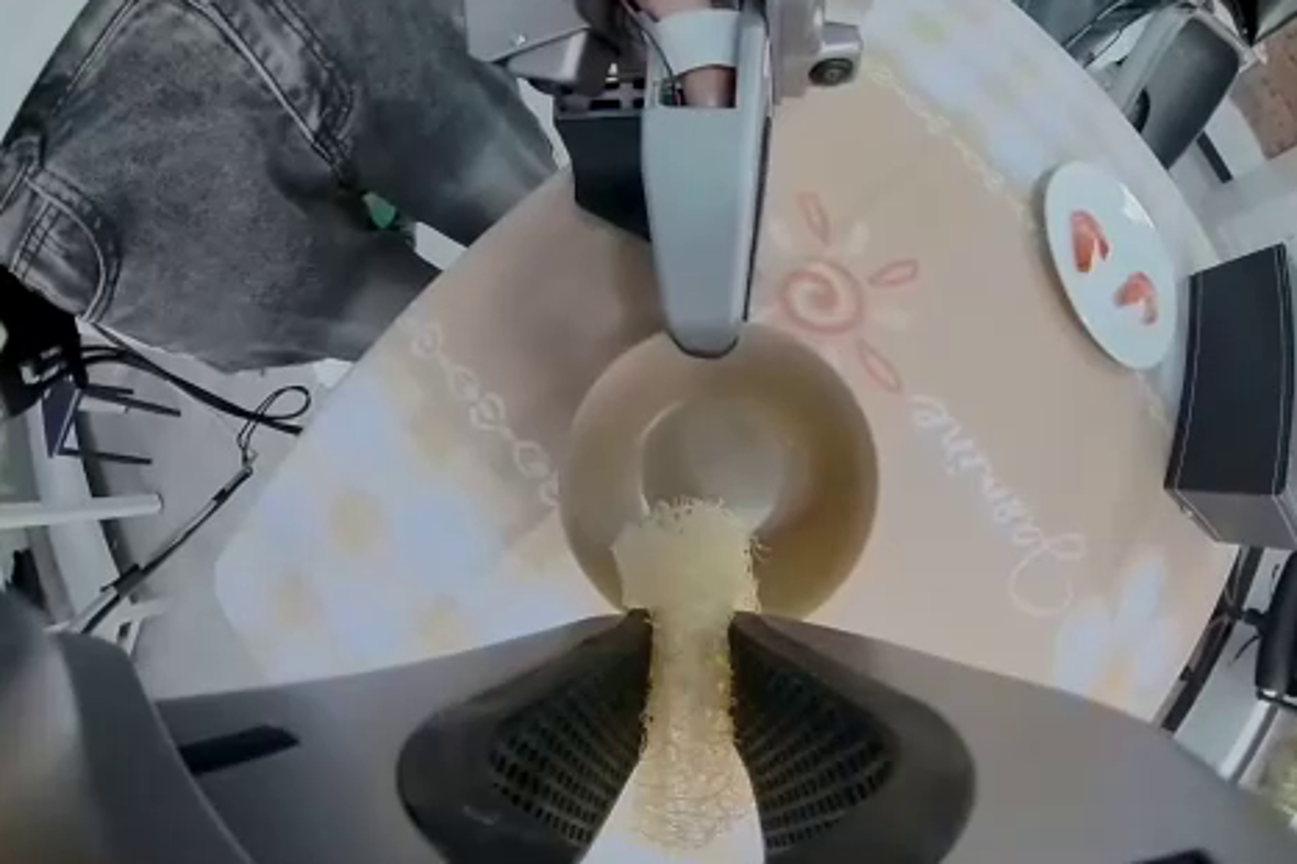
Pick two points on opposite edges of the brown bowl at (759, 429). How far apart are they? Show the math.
True size ≈ 12.2 cm
Edge pixels: (565, 457), (876, 477)
Size in the image = sqrt((876 - 565)^2 + (477 - 457)^2) = 312 px
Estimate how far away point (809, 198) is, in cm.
21.5
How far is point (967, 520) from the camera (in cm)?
20.5
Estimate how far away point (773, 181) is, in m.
0.215
